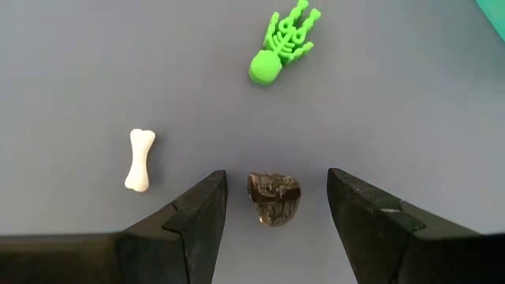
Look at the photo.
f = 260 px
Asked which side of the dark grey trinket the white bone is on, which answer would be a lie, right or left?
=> right
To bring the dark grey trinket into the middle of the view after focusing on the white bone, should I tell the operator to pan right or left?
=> right
